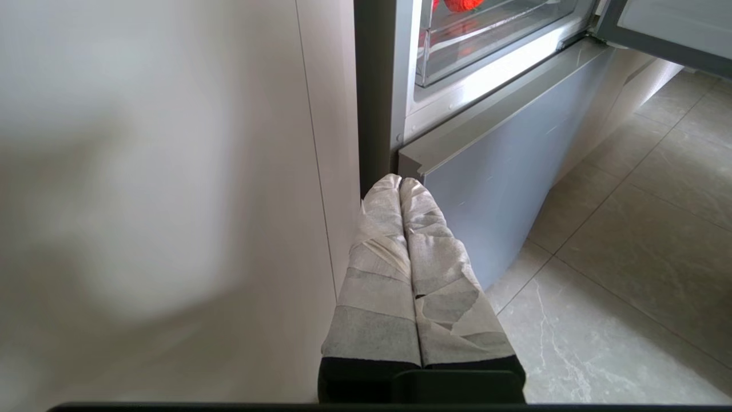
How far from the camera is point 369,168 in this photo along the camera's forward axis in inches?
21.55

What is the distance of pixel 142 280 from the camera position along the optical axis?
1.195 ft

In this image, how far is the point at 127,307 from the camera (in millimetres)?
370

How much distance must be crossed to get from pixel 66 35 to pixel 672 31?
2.821ft

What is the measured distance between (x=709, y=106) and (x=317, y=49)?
94.72 inches

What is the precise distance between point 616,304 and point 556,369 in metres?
0.333

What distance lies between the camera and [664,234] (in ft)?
4.542

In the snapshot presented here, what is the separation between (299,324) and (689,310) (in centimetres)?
128.0

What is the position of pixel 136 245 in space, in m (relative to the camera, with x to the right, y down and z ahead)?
(-0.210, 0.033, 0.338)

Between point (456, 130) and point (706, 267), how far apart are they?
133.3 cm

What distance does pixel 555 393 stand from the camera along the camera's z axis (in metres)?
1.034

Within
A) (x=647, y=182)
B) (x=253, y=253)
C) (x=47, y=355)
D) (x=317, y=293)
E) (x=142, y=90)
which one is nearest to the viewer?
(x=142, y=90)

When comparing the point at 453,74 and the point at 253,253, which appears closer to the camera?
the point at 253,253

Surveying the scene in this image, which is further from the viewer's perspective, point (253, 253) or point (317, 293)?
point (317, 293)

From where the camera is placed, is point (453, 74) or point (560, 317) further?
point (560, 317)

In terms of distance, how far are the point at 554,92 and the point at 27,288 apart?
737mm

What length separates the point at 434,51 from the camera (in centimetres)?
51.1

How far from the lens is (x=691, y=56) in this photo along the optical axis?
25.36 inches

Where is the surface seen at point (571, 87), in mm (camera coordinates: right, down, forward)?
(381, -227, 692)

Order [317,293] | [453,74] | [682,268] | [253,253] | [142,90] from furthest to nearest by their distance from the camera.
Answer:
1. [682,268]
2. [317,293]
3. [453,74]
4. [253,253]
5. [142,90]

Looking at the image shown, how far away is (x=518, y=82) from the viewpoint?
0.631m

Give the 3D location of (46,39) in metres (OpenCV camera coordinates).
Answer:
(-0.191, -0.101, 0.221)

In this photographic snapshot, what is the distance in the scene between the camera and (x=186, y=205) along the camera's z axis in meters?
0.350
